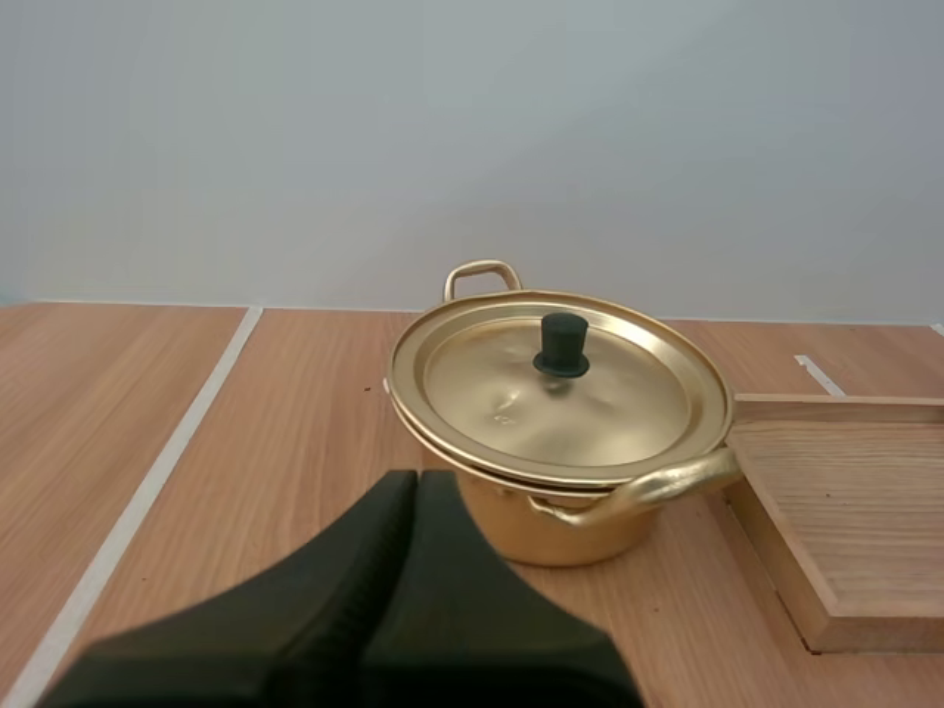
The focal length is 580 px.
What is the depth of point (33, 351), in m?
0.40
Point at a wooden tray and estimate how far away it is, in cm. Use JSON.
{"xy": [837, 502], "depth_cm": 30.9}
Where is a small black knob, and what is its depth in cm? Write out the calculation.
Position in the image: (562, 360)
Edges: (561, 313), (561, 376)
Size in the image = 376 - 313 = 63 px
Real size ≈ 3.1 cm
Depth = focal length × real size / size in the image = 580 × 3.1 / 63 = 28.5 cm
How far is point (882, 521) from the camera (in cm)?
29.9
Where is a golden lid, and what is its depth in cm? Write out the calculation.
Position in the image: (493, 376)
Edges: (392, 356), (729, 424)
Size in the image = √((729 - 392)² + (424 - 356)²) = 344 px
Real size ≈ 16.4 cm
Depth = focal length × real size / size in the image = 580 × 16.4 / 344 = 27.7 cm
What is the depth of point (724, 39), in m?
0.39
